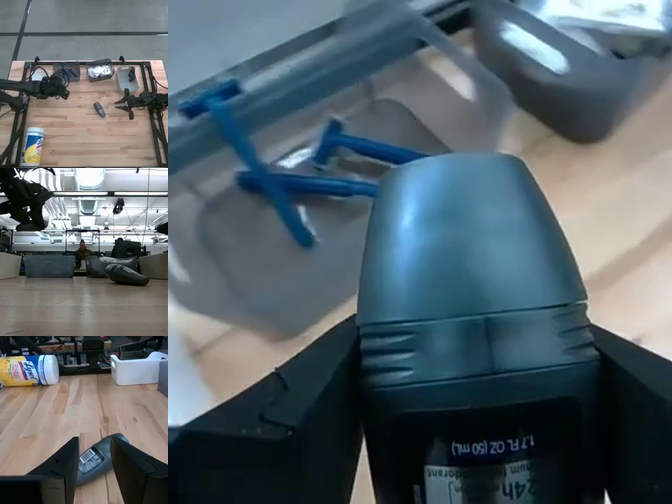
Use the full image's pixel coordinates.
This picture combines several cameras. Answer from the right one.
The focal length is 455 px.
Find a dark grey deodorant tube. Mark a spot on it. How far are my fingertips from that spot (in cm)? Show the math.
Where the fingertips would meet: pixel (469, 335), depth ≈ 11.0 cm
Dark grey deodorant tube: pixel (465, 301), depth ≈ 7.8 cm
Forward = object depth - fingertip depth = 7.8 - 11.0 = -3.2 cm
Right of the fingertips ≈ -0.4 cm
Down from the fingertips ≈ -1.1 cm
Total distance = √(forward² + right² + down²) = √((-3.2)² + (-0.4)² + (-1.1)²) = 3.4 cm
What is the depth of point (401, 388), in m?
0.076
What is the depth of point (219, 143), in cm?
27.7
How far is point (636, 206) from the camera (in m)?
0.298
